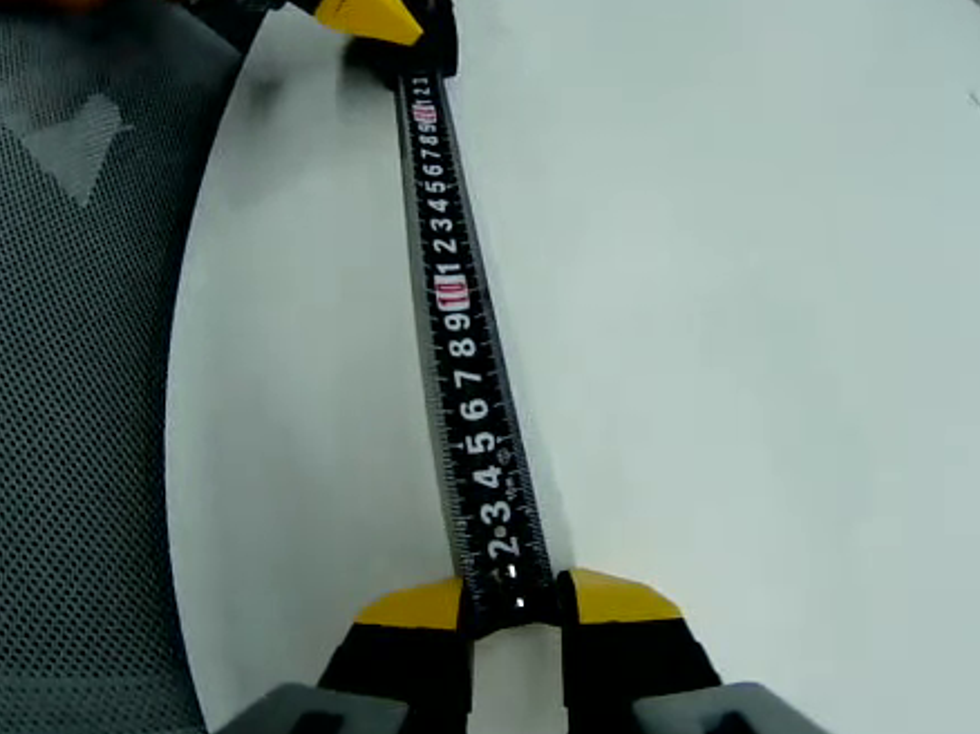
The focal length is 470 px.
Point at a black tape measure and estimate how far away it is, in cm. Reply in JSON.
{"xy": [493, 511], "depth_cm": 12.2}
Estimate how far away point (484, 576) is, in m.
0.11
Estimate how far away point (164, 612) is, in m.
0.12
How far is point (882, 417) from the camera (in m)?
0.14
